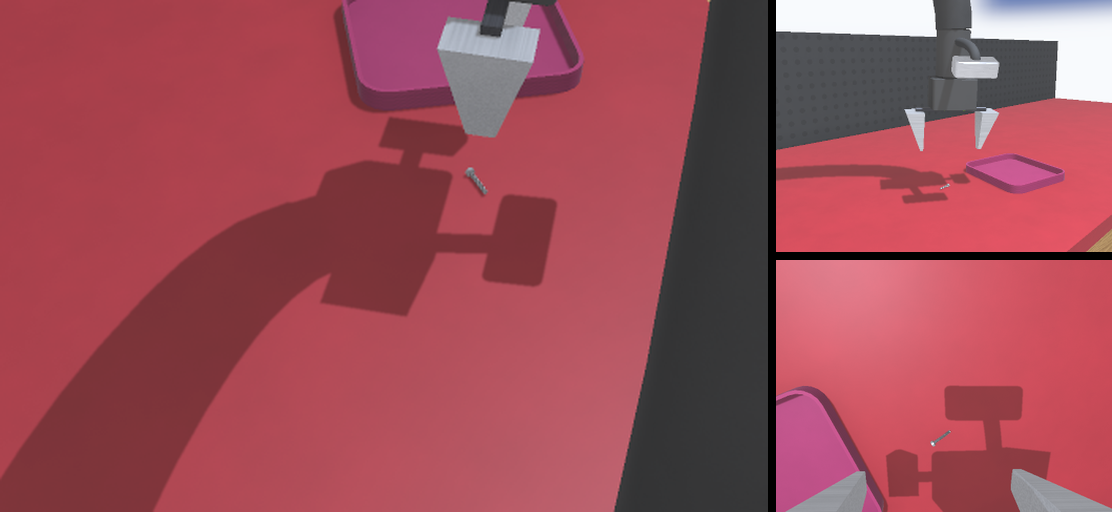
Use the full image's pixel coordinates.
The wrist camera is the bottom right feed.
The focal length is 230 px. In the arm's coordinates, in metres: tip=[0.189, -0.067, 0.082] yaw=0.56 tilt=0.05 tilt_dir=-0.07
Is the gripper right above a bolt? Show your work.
Bolt: pixel (940, 438)
Going straight down, the gripper lands at: (930, 432)
Error right in the image ≈ 0.009 m
Error up in the image ≈ -0.004 m
Image right, in the arm's axes = (cos(yaw), sin(yaw)) = (cos(0.56), sin(0.56)) = (0.847, 0.531)
Image up, in the arm's axes = (-sin(yaw), cos(yaw)) = (-0.531, 0.847)
Move = error right × image right + error up × image up = 0.009 × (0.847, 0.531) + (-0.004) × (-0.531, 0.847) = (0.010, 0.001) m
New position = tip + move = (0.189, -0.067) + (0.010, 0.001) = (0.199, -0.066) m
Length of the move = √(0.010² + 0.001²) = 0.010 m
Lined up (within 0.02 m)? 0.010 < 0.02, so yes
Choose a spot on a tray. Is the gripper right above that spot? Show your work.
Tray: pixel (791, 458)
Going straight down, the gripper lands at: (930, 432)
Error right in the image ≈ -0.136 m
Error up in the image ≈ -0.023 m
Image right, in the arm's axes = (cos(yaw), sin(yaw)) = (cos(0.56), sin(0.56)) = (0.847, 0.531)
Image up, in the arm's axes = (-sin(yaw), cos(yaw)) = (-0.531, 0.847)
Move = error right × image right + error up × image up = -0.136 × (0.847, 0.531) + (-0.023) × (-0.531, 0.847) = (-0.103, -0.092) m
New position = tip + move = (0.189, -0.067) + (-0.103, -0.092) = (0.086, -0.159) m
Length of the move = √((-0.103)² + (-0.092)²) = 0.138 m
Lined up (within 0.02 m)? 0.138 ≥ 0.02, so no
